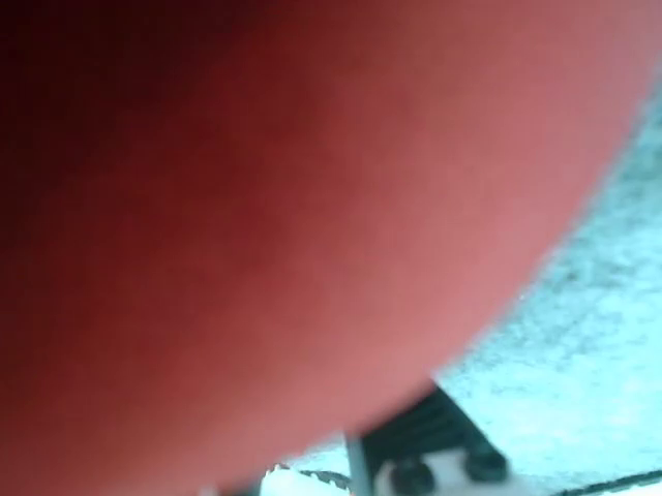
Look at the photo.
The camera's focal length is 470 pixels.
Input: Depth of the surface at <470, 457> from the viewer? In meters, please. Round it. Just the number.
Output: 0.08
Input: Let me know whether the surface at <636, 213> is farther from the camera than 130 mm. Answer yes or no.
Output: No
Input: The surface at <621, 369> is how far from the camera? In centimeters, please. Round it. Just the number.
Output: 15
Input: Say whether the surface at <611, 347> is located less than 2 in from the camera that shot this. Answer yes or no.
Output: No
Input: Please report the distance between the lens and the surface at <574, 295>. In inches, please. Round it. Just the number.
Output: 5
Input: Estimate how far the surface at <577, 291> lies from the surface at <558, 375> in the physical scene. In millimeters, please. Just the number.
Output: 50
